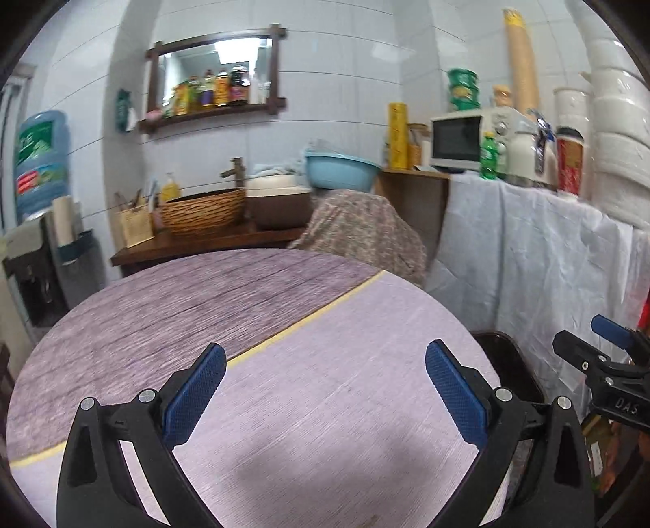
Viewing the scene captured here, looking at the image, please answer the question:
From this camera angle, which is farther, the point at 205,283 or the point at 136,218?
the point at 136,218

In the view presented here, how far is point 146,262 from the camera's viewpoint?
80.1 centimetres

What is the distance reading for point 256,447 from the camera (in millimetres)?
177

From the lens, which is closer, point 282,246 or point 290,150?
point 282,246

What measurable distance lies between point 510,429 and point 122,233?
122.5 cm

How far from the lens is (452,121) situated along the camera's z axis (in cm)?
79.7

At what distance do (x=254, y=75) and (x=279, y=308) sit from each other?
3.919 feet

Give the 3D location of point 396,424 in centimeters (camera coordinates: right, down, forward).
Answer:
(6.7, 14.5, 20.0)

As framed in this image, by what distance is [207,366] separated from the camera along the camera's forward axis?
0.289 ft

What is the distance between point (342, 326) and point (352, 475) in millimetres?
216

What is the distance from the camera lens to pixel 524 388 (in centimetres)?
39.1

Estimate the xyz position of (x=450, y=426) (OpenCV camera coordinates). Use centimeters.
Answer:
(12.1, 15.0, 18.7)

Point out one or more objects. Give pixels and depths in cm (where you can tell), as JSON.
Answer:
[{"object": "faucet", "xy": [234, 171], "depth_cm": 105.9}, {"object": "microwave", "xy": [459, 140], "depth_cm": 79.1}, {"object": "wood-framed mirror", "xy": [215, 69]}, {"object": "water dispenser jug", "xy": [41, 163]}]

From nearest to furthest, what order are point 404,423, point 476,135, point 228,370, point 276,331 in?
point 404,423
point 228,370
point 276,331
point 476,135

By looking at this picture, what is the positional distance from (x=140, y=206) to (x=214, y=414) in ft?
3.279

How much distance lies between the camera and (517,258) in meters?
0.518

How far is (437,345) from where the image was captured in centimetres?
10.1

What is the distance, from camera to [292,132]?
1156 millimetres
